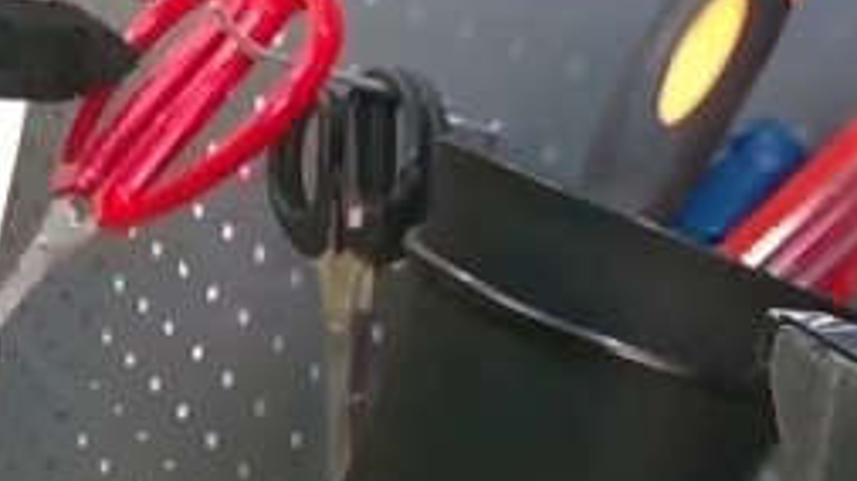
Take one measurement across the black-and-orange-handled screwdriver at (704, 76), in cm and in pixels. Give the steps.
Real size ~ 2.3 cm
Endpoints: (641, 40), (744, 99)
Apparent size = sqrt((744 - 641)**2 + (99 - 40)**2) = 119 px
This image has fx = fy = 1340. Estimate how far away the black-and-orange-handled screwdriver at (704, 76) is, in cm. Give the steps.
Distance = focal length * real size / apparent size = 1340 * 2.3 / 119 = 25.9 cm
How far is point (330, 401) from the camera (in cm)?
39.5
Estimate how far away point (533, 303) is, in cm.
22.7
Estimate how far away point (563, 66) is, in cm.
36.1
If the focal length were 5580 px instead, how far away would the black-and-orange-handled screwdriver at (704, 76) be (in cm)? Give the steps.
Distance = focal length * real size / apparent size = 5580 * 2.3 / 119 = 107.8 cm
